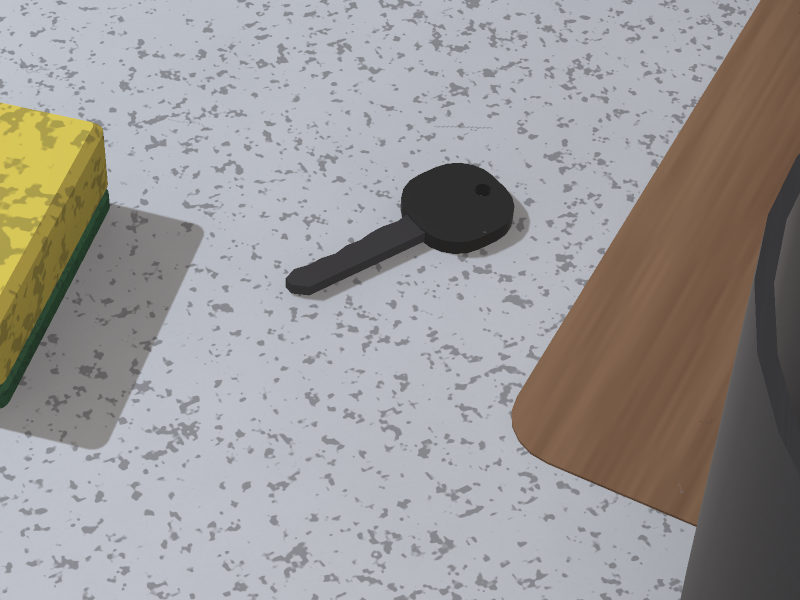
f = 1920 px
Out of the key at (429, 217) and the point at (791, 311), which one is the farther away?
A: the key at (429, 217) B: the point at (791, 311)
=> A
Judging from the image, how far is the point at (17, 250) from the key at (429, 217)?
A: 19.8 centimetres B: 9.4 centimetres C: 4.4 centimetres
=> B
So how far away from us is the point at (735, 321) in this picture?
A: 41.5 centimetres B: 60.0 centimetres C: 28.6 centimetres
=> A
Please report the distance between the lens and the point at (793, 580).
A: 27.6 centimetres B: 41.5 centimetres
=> A
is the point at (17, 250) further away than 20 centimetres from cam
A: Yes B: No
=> A
